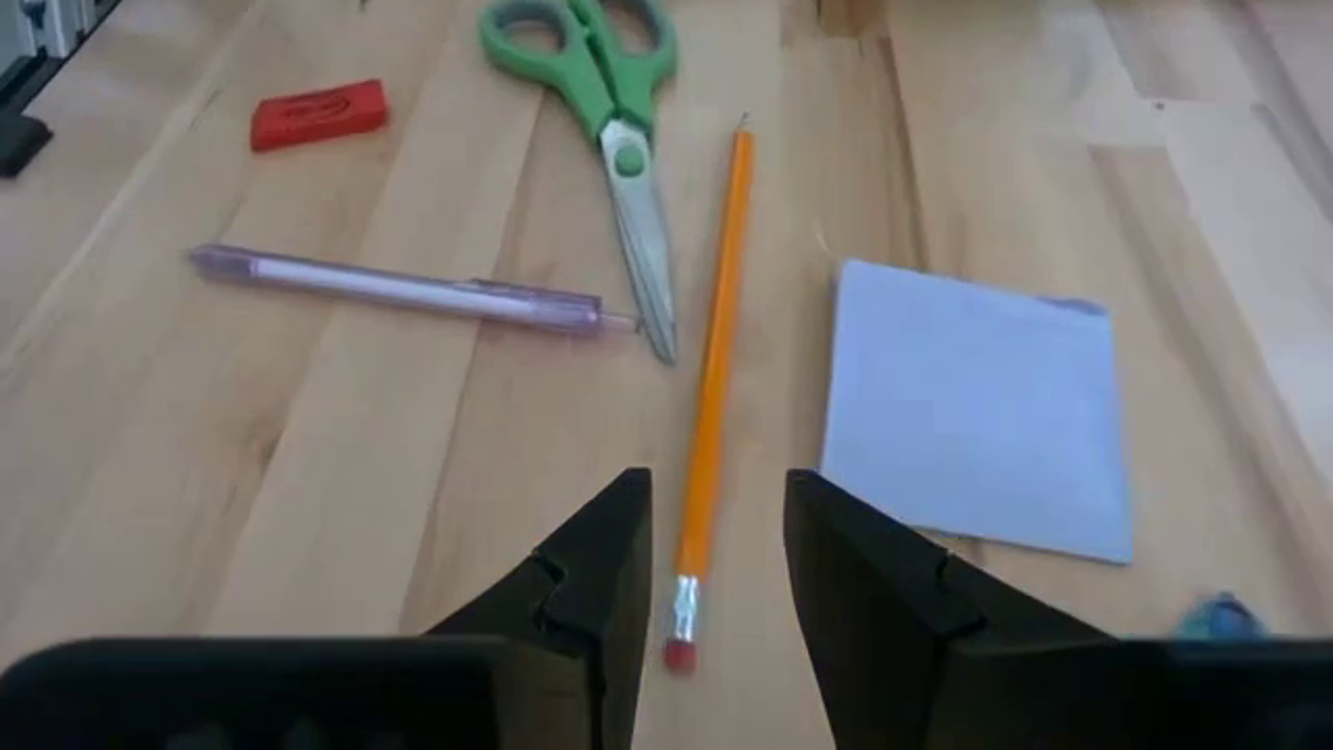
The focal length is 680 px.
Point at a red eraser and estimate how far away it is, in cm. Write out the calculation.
Pixel: (317, 115)
Endpoints: (252, 127), (387, 102)
Size in the image = sqrt((387 - 252)**2 + (127 - 102)**2) = 137 px
Actual size ~ 4.9 cm
Depth = focal length * actual size / size in the image = 680 * 4.9 / 137 = 24.3 cm
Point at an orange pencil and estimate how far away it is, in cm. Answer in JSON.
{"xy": [705, 455], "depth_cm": 17.8}
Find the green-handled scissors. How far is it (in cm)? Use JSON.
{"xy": [605, 80], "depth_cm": 26.3}
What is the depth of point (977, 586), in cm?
6.7
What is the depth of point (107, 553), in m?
0.167
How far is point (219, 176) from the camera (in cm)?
24.0
